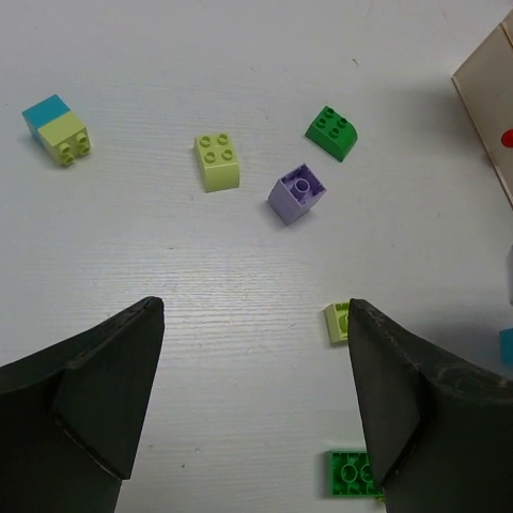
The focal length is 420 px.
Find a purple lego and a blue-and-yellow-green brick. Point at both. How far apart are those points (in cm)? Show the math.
Purple lego: at (296, 191), depth ~ 35.9 cm
Blue-and-yellow-green brick: at (55, 125), depth ~ 33.1 cm
Difference in the image plane ~ 19.9 cm
Depth difference = 35.9 - 33.1 = 2.8 cm
Straight-line distance = sqrt(difference in the image plane**2 + depth difference**2) = sqrt(19.9**2 + 2.8**2) = 20.1 cm
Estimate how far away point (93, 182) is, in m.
0.358
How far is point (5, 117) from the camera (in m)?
0.355
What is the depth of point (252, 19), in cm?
45.7
